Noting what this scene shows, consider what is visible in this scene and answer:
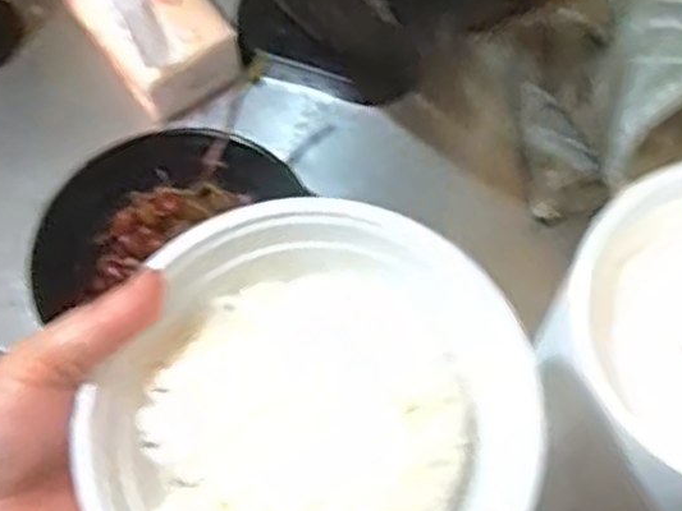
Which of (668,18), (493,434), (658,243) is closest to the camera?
(493,434)

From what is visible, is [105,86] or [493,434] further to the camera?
[105,86]

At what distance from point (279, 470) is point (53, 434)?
86 mm

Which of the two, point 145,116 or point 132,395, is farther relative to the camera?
point 145,116

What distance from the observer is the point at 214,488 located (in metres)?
0.31

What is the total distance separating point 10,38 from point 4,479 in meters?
0.57

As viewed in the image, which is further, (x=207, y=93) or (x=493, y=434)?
(x=207, y=93)

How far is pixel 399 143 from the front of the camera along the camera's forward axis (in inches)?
29.57

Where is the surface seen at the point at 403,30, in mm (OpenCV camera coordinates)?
(58, -210, 829)

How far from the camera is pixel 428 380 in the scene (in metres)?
0.32

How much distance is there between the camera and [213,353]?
0.33m

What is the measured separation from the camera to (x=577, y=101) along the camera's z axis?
0.66m

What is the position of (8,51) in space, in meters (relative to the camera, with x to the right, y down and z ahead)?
(-0.296, -0.181, 0.776)

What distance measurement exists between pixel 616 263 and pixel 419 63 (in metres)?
0.45

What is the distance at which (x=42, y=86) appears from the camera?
75.7 cm

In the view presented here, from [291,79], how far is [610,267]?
388mm

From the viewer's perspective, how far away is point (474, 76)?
30.60 inches

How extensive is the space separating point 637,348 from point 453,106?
1.360ft

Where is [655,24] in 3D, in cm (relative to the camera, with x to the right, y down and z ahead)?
(22.1, -16.1, 62.9)

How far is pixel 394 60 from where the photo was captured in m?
0.85

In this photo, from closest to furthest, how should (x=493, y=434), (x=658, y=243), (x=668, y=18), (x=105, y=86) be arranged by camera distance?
(x=493, y=434) → (x=658, y=243) → (x=668, y=18) → (x=105, y=86)

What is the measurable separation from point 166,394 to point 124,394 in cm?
1.6

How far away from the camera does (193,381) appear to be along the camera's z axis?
32.7 centimetres
